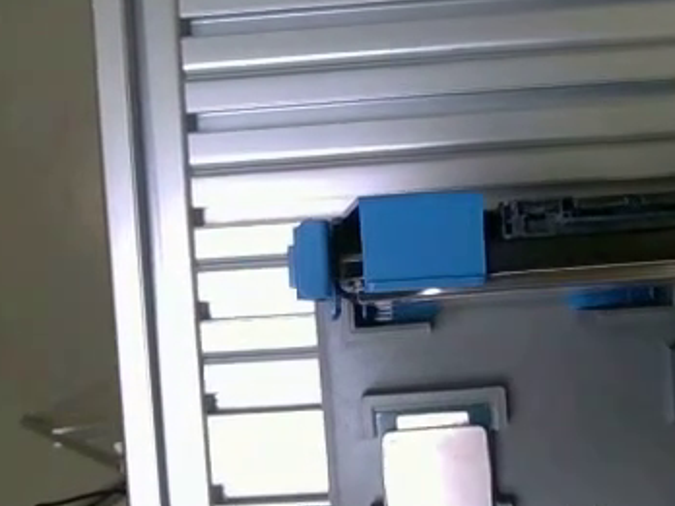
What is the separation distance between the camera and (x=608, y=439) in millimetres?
298

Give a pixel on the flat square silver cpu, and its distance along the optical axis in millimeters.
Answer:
(439, 477), 291 millimeters

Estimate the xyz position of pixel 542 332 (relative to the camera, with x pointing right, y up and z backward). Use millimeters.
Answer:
(83, -32, -303)

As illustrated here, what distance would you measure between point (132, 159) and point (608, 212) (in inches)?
8.87

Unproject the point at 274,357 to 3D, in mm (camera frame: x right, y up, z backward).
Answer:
(-26, -44, -322)

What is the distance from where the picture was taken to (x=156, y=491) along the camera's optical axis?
0.323 metres

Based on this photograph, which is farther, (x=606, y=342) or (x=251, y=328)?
(x=251, y=328)

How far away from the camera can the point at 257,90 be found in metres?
0.329

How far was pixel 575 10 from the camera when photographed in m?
0.315

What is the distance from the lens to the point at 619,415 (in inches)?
11.73

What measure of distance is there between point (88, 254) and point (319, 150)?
0.972m

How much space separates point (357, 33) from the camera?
32.5 centimetres

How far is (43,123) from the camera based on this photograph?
1.241 m

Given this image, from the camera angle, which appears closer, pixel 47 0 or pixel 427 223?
pixel 427 223

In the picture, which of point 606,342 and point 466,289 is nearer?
point 466,289

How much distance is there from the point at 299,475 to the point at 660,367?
0.511 feet

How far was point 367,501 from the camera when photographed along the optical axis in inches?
12.03

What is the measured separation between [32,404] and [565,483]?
1.097 metres
